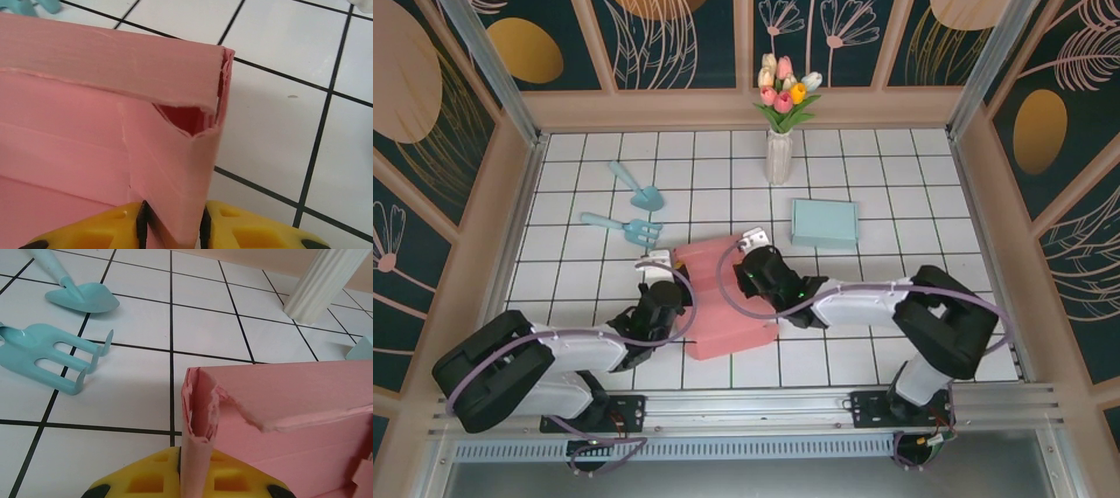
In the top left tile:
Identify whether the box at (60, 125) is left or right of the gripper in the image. Left.
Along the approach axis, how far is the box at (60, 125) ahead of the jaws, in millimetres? 39 mm.
